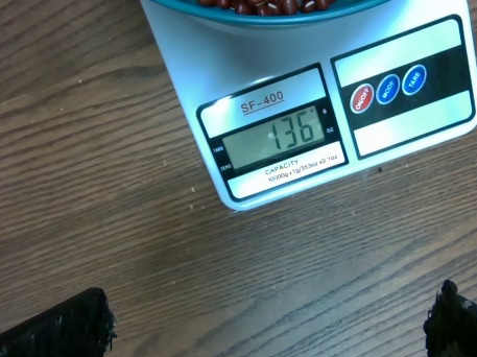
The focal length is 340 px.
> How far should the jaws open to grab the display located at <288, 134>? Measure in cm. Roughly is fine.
2 cm
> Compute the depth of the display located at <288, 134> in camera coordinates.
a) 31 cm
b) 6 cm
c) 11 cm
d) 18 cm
d
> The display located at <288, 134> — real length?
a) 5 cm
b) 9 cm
a
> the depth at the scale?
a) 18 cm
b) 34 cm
a
